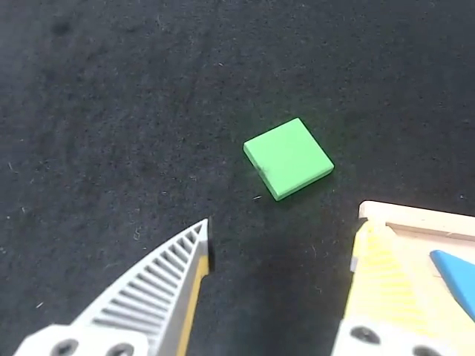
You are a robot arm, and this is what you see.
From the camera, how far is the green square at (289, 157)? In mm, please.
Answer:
Approx. 173 millimetres
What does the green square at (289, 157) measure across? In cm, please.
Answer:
Approx. 3.5 centimetres
